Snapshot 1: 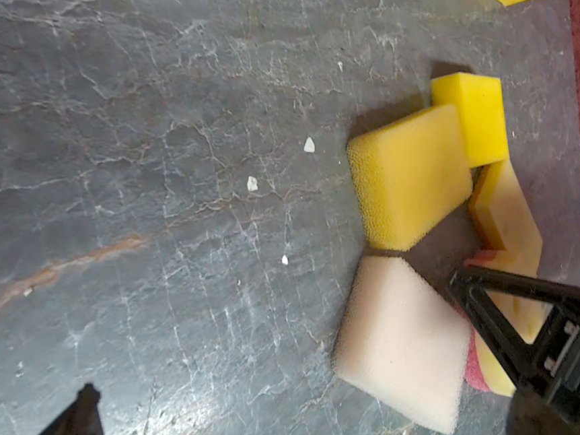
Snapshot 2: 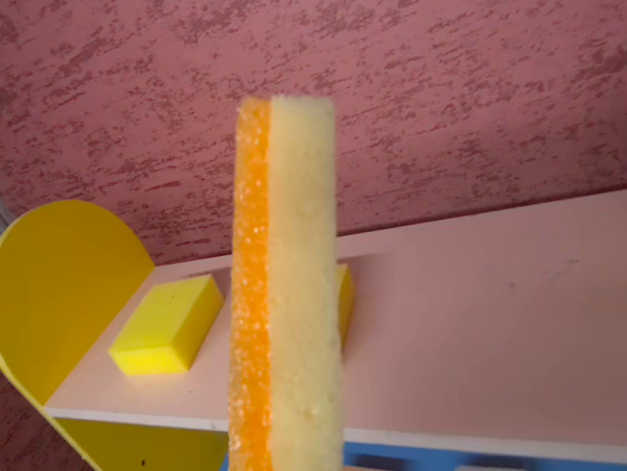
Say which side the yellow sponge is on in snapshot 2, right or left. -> left
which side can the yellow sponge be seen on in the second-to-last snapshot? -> right
